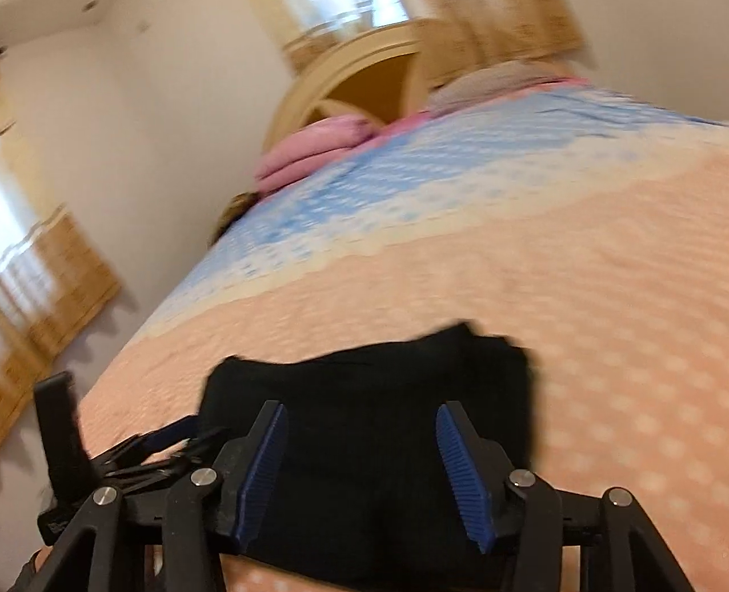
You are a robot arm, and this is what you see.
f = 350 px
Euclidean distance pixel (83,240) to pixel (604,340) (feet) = 7.1
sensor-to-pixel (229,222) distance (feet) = 6.7
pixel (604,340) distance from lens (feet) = 0.6
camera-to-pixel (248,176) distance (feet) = 7.4
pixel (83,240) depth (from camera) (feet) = 4.8
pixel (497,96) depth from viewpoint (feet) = 4.1
